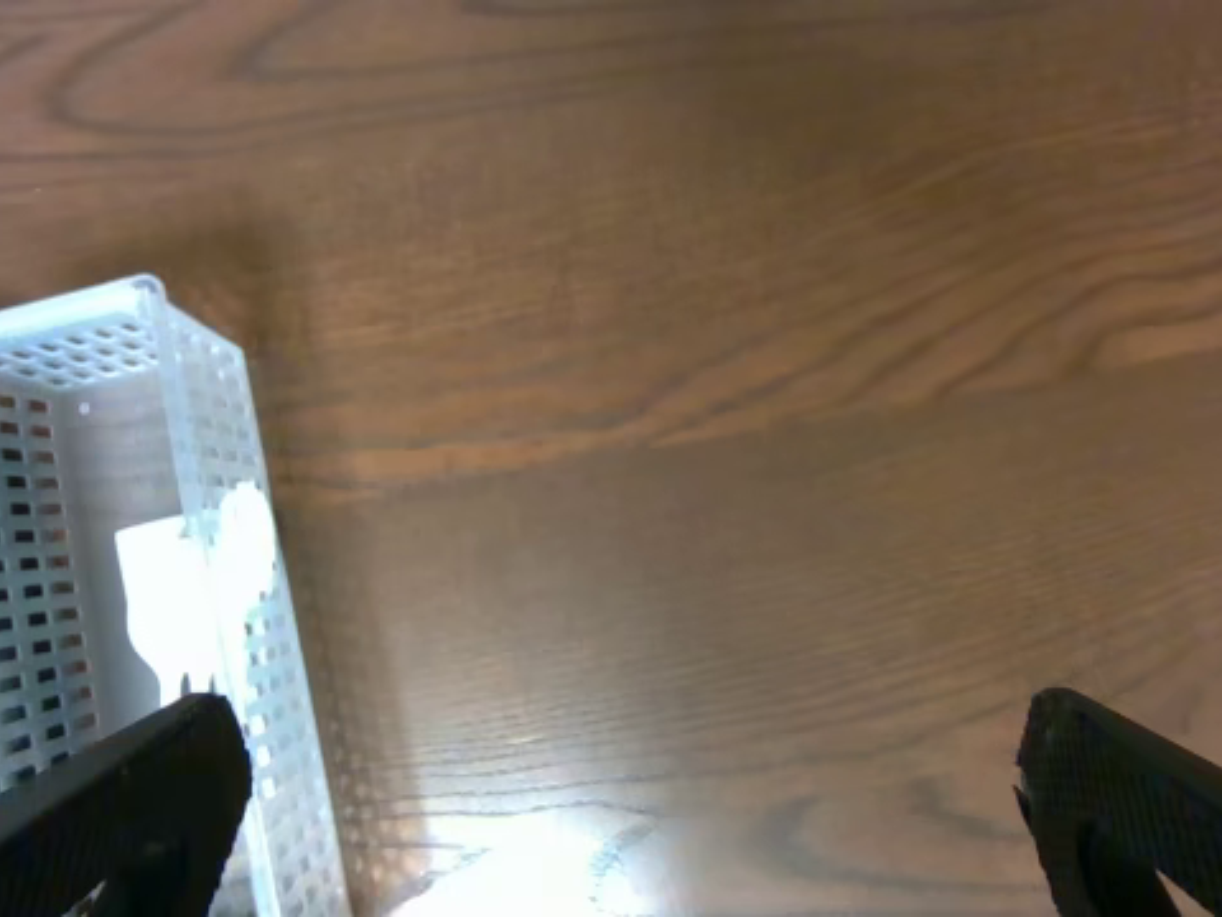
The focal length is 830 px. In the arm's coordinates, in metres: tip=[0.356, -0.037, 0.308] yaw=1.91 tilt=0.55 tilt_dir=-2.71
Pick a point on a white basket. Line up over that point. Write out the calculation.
White basket: at (72, 396)
Going straight down, the gripper lands at: (652, 602)
Offset right in the image ≈ -0.305 m
Offset up in the image ≈ 0.102 m
Image right, in the arm's axes = (cos(yaw), sin(yaw)) = (cos(1.91), sin(1.91)) = (-0.333, 0.943)
Image up, in the arm's axes = (-sin(yaw), cos(yaw)) = (-0.943, -0.333)
Move = offset right · image right + offset up · image up = -0.305 · (-0.333, 0.943) + 0.102 · (-0.943, -0.333) = (0.005, -0.322) m
Target = tip + move = (0.356, -0.037) + (0.005, -0.322) = (0.361, -0.359) m
Distance to move = √(0.005² + (-0.322)²) = 0.322 m
Lined up already (within 0.02 m)? 0.322 ≥ 0.02, so no
